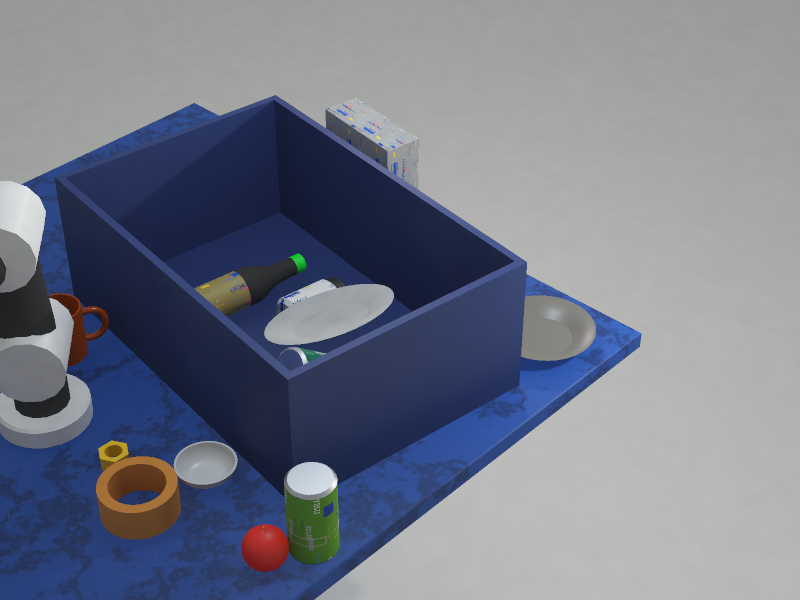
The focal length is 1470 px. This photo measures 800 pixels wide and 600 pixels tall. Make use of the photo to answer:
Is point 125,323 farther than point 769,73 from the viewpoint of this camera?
No

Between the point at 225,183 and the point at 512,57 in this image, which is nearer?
the point at 225,183

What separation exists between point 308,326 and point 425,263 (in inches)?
8.38

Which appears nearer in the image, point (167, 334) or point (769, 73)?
point (167, 334)

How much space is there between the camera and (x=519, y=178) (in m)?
4.182

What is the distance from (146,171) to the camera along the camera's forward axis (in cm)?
226.9

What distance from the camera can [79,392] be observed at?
206.9 centimetres

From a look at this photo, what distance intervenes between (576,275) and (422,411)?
6.078 ft

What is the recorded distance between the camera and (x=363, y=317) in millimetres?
2070

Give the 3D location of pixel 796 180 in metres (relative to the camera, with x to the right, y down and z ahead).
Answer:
(1.129, -0.340, 4.174)

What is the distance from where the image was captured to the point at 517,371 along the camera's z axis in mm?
2117

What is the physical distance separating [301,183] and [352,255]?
6.00 inches

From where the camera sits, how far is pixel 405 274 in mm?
2248

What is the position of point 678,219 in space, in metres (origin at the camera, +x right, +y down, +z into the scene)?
(0.762, -0.220, 4.014)

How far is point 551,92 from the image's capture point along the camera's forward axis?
180.51 inches

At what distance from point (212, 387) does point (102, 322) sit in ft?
0.896

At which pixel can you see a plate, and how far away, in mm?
(555, 329), 2236 mm

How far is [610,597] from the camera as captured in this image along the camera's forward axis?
9.606 feet
